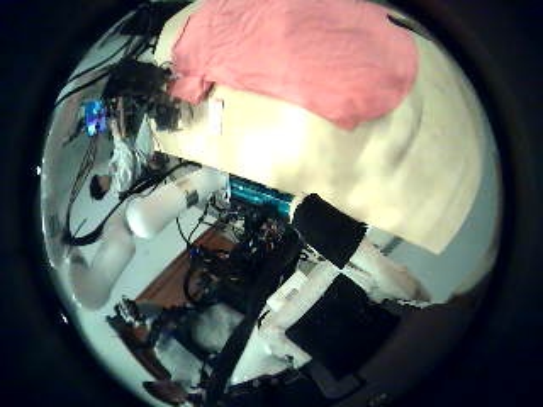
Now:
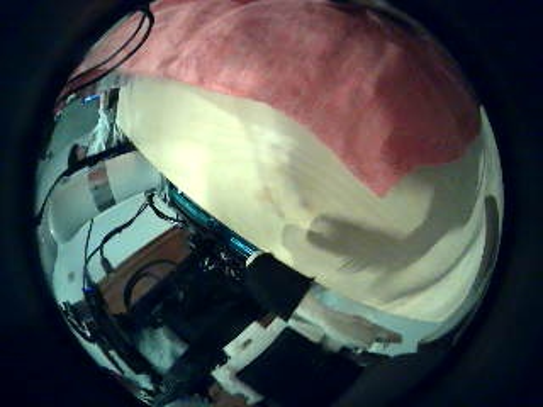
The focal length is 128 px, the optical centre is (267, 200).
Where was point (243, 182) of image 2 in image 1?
[292, 171]
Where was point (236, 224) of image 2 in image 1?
[290, 188]
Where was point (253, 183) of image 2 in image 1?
[296, 171]
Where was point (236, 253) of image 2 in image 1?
[282, 215]
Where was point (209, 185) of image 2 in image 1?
[278, 175]
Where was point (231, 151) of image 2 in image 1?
[288, 162]
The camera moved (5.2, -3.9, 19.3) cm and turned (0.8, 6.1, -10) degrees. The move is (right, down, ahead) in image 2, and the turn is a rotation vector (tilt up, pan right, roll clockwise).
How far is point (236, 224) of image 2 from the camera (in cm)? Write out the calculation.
Match in image 1: (290, 188)
Lens distortion: small
Corrected for the turn = (290, 188) rotated by (-0.8, -6.1, 10) degrees = (278, 193)
Parallax in x = 278 - 236 = 42 px
Pixels from centre = 278 - 267 = 11 px
Depth = (focal length × move right - pixels from centre × move ahead) / parallax = (128 × 5.2 - 11 × 19.3) / 42 = (665.6 - 212.3) / 42 = 453.3 / 42 = 10.8 cm
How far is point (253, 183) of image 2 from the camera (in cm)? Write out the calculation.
Match in image 1: (296, 171)
Lens distortion: small
Corrected for the turn = (296, 171) rotated by (-0.8, -6.1, 10) degrees = (286, 178)
Parallax in x = 286 - 253 = 33 px
Pixels from centre = 286 - 267 = 19 px
Depth = (focal length × move right - pixels from centre × move ahead) / parallax = (128 × 5.2 - 19 × 19.3) / 33 = (665.6 - 366.7) / 33 = 298.9 / 33 = 9.1 cm
